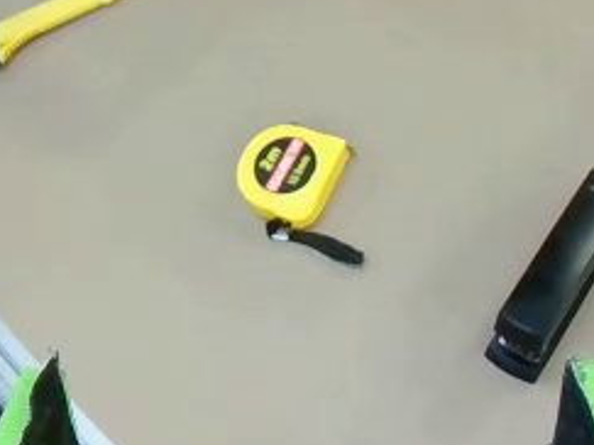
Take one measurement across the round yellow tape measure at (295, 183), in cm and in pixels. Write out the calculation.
True size ~ 7.2 cm
Endpoints: (289, 126), (303, 243)
Size in the image = sqrt((303 - 289)**2 + (243 - 126)**2) = 118 px
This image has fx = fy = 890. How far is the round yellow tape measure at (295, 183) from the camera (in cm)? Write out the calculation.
Distance from the camera = focal length * true size / size in the image = 890 * 7.2 / 118 = 54.3 cm
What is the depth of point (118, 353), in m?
0.51
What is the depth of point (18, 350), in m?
0.67
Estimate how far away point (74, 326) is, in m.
0.53
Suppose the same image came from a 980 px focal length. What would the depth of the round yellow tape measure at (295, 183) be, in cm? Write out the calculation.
Distance from the camera = focal length * true size / size in the image = 980 * 7.2 / 118 = 59.8 cm
